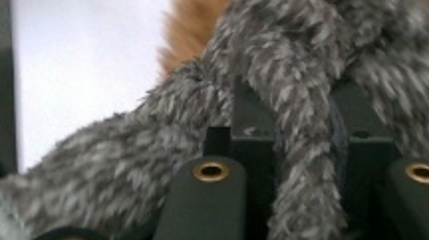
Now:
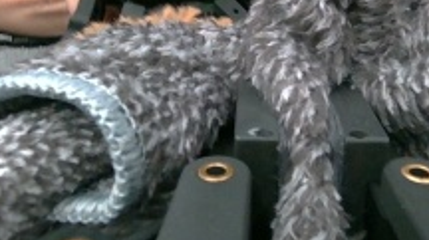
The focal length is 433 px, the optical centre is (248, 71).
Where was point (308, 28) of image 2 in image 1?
moved
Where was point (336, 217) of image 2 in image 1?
moved
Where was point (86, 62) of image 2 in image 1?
moved
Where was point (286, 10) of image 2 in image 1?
moved
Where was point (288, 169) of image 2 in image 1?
moved
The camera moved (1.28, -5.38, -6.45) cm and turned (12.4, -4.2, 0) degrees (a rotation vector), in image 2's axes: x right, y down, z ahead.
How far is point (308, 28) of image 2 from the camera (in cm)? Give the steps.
Match in image 1: it moved, so can't triangulate
Estimated depth ≈ 9.2 cm
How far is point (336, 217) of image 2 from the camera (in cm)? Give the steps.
Match in image 1: it moved, so can't triangulate
Estimated depth ≈ 7.4 cm
